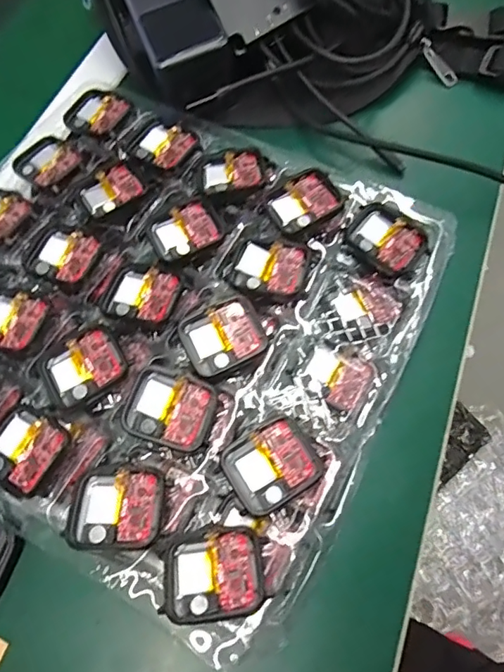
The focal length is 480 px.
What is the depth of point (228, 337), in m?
0.259
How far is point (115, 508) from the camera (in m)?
0.220
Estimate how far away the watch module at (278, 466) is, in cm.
23.4
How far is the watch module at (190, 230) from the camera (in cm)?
29.0
